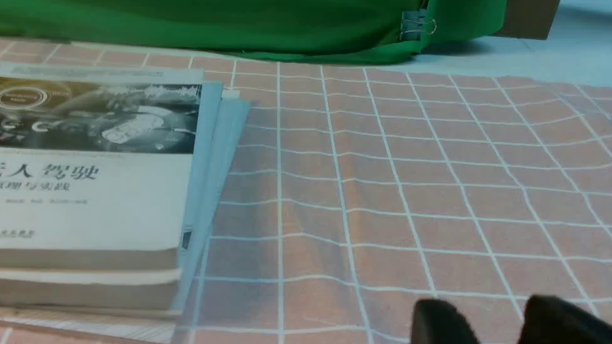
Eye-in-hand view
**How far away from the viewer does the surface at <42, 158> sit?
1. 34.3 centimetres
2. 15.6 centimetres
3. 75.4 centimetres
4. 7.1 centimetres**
1. 34.3 centimetres

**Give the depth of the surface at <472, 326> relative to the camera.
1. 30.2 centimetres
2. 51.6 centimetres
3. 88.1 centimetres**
1. 30.2 centimetres

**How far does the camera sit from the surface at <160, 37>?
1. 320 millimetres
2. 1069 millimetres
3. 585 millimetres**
3. 585 millimetres

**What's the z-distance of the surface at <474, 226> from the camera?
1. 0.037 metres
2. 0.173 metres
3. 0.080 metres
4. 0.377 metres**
4. 0.377 metres

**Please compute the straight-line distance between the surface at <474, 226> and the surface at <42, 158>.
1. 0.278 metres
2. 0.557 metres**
1. 0.278 metres

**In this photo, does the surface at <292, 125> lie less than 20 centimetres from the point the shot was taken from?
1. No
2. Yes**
1. No

